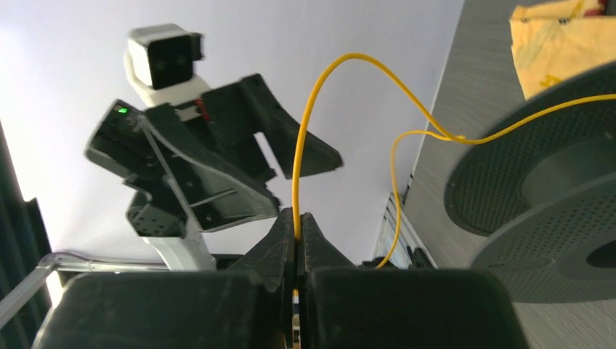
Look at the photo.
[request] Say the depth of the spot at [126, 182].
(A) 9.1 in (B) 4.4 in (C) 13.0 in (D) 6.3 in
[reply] C
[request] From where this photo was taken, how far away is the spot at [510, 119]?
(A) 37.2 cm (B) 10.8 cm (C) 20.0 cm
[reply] C
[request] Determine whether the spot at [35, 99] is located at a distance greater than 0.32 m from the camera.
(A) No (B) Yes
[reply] B
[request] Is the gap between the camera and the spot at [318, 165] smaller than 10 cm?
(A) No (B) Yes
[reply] A
